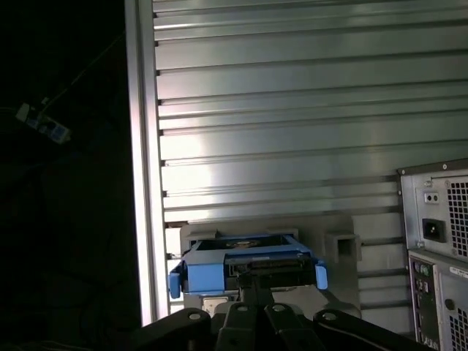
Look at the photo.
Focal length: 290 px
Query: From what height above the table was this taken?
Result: 370 millimeters
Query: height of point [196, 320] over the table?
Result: 264 millimeters
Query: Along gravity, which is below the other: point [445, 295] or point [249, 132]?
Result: Point [249, 132]
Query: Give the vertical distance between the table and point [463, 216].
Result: 85 millimeters
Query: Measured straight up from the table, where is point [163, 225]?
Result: 0 millimeters
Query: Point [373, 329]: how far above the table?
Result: 266 millimeters
